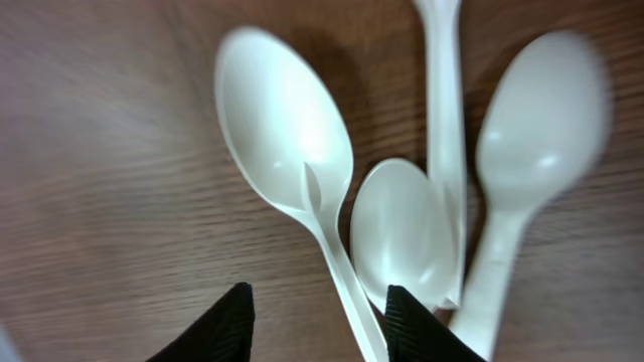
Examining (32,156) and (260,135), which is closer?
(260,135)

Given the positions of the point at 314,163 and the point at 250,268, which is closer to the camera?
the point at 314,163

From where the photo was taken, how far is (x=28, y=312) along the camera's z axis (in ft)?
0.507

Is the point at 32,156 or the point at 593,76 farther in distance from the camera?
the point at 32,156

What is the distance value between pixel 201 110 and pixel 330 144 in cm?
4.8

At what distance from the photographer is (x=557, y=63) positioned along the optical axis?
0.098 m

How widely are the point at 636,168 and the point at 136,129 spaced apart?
17.3 cm

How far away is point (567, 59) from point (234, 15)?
0.104 m

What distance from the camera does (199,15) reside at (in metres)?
0.106

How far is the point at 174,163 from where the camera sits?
12.3 cm

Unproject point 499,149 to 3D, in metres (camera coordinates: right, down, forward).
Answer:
(0.060, -0.010, 0.108)

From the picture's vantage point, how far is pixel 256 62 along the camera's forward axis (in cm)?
10.0

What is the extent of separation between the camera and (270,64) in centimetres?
10.0

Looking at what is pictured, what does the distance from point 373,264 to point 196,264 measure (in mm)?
73

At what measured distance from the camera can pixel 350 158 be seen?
0.110 m

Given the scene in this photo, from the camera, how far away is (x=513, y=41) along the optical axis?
98 millimetres

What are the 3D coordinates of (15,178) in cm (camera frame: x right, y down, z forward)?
(-12.4, -0.1, 13.2)

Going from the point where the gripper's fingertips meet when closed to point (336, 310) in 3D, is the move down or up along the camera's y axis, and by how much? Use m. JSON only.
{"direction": "down", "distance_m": 0.019}

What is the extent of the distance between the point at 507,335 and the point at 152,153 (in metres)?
0.157

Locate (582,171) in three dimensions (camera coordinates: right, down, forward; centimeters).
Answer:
(8.8, -0.3, 10.8)

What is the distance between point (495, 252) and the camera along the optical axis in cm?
12.0

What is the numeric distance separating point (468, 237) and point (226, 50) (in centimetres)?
10.7

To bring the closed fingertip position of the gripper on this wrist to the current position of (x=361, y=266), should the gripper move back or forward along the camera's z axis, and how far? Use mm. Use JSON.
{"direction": "forward", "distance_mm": 30}

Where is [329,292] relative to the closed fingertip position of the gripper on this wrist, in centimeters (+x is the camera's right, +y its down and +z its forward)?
(0.5, 1.1, 3.8)

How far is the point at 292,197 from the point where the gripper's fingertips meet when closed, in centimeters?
3.5
